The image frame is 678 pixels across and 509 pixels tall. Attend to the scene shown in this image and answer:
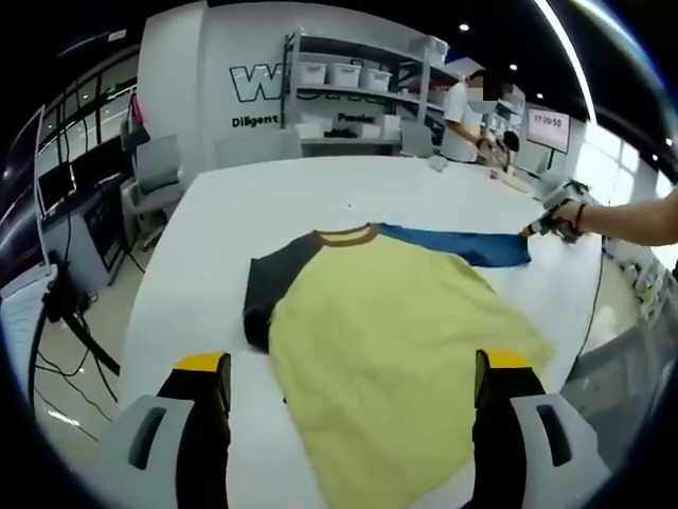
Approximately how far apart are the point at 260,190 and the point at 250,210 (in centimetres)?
14.6

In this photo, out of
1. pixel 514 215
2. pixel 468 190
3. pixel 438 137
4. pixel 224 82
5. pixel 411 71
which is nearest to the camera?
pixel 514 215

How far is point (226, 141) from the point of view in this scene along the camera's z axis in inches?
34.42

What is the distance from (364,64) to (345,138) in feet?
4.37

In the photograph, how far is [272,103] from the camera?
6.710 feet

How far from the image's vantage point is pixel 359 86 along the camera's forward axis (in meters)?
1.92

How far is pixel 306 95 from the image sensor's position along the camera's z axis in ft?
7.09

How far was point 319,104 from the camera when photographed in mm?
2287

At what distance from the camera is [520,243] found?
442mm

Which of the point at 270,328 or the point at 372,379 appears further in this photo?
the point at 270,328

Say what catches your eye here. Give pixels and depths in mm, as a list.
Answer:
- white table [265,202]: 564 mm
- yellow T-shirt [392,350]: 241 mm
- person [463,119]: 1245 mm

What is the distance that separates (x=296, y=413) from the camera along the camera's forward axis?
0.17m

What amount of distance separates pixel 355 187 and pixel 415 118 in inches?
116.49

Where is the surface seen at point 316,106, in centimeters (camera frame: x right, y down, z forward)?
(-33.7, -178.3, 228.5)

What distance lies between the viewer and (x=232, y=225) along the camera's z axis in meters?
0.46

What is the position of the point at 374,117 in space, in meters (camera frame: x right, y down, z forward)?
(0.416, -1.875, 2.655)

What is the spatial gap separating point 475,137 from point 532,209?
0.81 meters

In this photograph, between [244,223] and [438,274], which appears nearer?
[438,274]
